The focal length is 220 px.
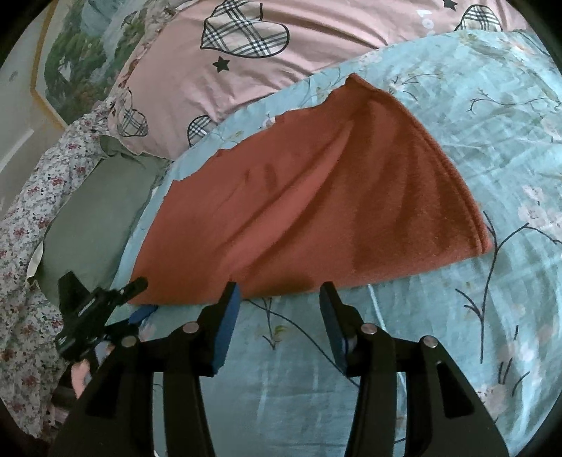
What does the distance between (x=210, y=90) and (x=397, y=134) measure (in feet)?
1.609

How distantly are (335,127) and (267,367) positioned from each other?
0.277 meters

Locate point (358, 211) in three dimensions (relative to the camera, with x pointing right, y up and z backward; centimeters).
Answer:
(6.3, 1.6, -16.0)

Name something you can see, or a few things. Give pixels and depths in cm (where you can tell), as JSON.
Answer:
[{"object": "rust-orange garment", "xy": [316, 204], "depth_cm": 19.6}, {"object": "green pillow", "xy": [95, 211], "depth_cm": 49.7}, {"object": "light blue flowered bedsheet", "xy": [492, 316]}]

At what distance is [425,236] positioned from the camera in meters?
0.110

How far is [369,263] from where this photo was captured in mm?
131

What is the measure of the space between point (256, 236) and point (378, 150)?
0.480ft

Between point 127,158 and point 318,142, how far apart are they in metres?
0.720

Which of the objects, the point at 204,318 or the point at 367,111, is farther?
the point at 367,111

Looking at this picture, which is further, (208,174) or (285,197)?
(208,174)

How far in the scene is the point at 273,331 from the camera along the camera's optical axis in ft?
0.523

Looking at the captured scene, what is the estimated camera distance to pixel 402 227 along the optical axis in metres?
0.126

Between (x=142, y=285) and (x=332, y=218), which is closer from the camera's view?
(x=332, y=218)

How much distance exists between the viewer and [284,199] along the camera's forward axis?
0.220 meters

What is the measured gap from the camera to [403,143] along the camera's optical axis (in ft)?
0.502

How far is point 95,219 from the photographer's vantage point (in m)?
0.488

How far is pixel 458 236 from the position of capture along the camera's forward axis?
3.62 inches

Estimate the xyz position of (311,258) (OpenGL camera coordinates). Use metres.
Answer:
(0.025, -0.021, -0.167)
